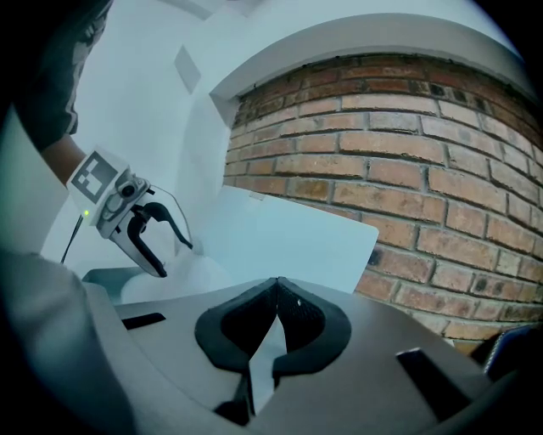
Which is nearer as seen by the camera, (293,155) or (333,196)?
(333,196)

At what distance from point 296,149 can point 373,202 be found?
0.228 m

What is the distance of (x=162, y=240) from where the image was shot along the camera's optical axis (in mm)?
416

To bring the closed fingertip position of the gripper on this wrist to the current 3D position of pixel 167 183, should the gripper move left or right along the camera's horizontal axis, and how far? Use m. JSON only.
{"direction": "left", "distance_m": 0.390}

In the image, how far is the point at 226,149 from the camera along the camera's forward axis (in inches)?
21.22

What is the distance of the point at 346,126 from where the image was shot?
23.7 centimetres

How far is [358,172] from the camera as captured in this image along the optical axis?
230 mm

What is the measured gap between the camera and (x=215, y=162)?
0.518 m

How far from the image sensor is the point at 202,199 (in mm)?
511

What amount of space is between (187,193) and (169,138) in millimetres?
227

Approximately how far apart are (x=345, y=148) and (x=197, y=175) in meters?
0.528

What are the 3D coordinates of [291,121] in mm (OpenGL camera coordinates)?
(54, 275, -327)

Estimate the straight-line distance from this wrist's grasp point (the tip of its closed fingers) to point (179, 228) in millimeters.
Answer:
515

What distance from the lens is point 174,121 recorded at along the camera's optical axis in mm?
353

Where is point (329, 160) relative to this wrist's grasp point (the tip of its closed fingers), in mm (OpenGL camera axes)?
(136, 180, -161)

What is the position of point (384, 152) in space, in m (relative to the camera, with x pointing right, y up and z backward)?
(0.223, 0.126, -0.193)

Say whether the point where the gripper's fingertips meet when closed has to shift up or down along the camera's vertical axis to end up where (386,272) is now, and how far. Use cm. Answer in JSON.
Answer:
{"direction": "down", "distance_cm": 5.9}

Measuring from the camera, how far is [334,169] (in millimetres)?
261

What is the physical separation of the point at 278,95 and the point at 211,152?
351 millimetres

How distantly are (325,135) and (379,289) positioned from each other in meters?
0.364

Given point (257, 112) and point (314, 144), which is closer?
point (314, 144)

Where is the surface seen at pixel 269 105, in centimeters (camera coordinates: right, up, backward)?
(-1.4, 39.4, -37.8)

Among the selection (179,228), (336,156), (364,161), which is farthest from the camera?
(179,228)

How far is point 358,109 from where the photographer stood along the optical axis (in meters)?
0.213

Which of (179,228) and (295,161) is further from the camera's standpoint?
(179,228)

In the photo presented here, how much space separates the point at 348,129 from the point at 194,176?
0.546 meters

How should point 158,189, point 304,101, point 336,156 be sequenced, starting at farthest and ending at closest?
1. point 158,189
2. point 304,101
3. point 336,156
